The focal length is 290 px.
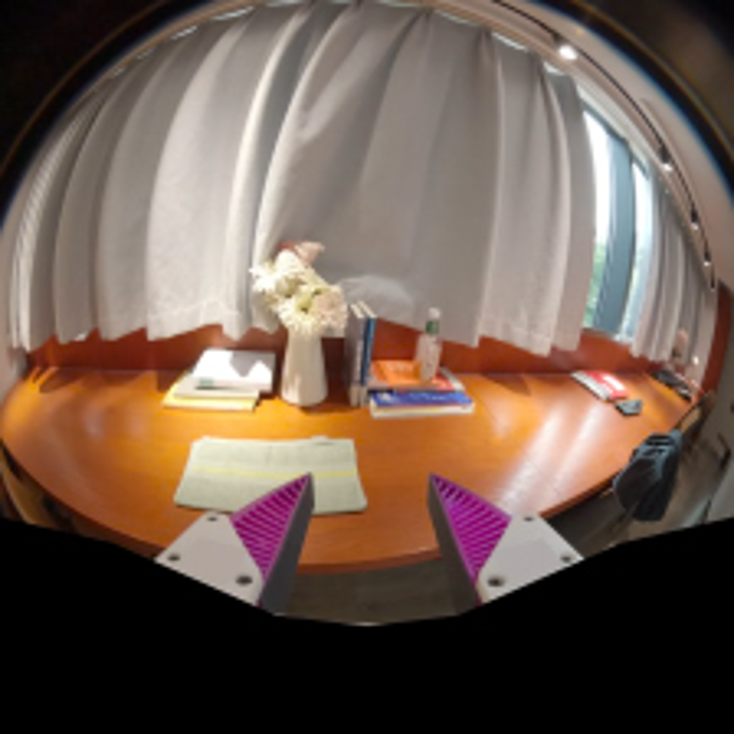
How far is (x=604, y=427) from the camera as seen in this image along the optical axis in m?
0.725

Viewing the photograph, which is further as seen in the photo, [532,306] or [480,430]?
[532,306]

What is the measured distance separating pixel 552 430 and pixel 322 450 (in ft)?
2.170

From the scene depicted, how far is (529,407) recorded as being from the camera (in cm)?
82.7

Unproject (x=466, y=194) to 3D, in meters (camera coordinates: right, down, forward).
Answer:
(0.272, -0.469, 0.650)

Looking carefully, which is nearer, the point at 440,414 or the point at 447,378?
the point at 440,414

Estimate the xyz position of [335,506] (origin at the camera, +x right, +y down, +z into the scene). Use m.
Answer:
(-0.055, 0.245, 0.457)

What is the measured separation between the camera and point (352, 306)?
762 mm

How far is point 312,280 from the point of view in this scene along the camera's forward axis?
62.7cm

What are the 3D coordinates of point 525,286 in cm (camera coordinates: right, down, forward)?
(51.1, -25.6, 80.0)

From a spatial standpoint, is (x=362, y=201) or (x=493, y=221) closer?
(x=493, y=221)

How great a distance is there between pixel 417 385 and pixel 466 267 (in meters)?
0.360

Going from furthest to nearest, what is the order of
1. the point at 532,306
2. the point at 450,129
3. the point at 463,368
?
the point at 463,368, the point at 532,306, the point at 450,129

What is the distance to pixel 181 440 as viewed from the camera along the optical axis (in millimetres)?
541

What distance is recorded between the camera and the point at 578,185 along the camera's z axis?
2.077 ft

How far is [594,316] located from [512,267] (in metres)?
0.938

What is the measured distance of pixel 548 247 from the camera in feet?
2.287

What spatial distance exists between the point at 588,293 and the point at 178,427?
1363 mm

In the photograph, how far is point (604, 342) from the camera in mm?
1083

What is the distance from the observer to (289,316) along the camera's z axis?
1.883 ft

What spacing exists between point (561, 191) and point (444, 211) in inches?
16.33

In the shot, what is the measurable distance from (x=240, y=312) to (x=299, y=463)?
376 millimetres

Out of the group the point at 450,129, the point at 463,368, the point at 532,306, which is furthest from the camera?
the point at 463,368
